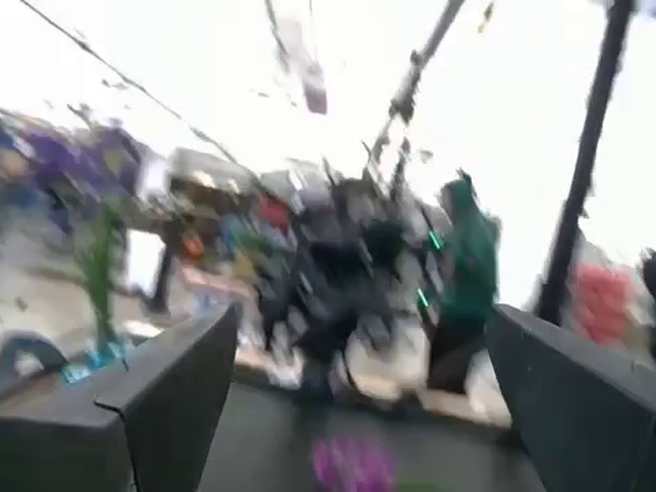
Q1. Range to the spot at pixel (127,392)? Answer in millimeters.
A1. 62

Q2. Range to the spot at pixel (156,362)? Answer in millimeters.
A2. 72

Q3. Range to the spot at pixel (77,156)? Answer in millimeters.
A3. 4173

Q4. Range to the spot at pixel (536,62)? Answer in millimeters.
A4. 2426

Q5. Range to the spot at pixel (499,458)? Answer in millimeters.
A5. 688

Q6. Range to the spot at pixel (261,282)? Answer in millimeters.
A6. 499

